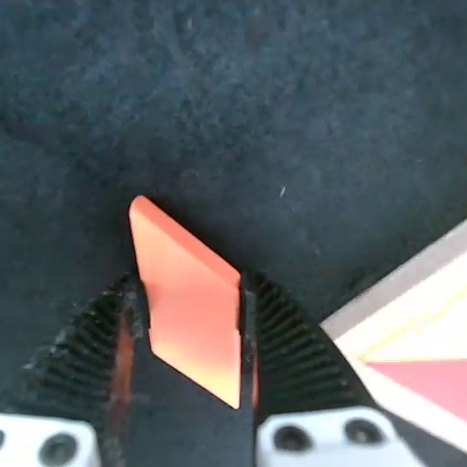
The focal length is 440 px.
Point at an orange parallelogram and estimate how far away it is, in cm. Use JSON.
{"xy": [183, 298], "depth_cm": 11.5}
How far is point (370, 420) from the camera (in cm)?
7.8
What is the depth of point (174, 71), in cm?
8.9
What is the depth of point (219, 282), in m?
0.111
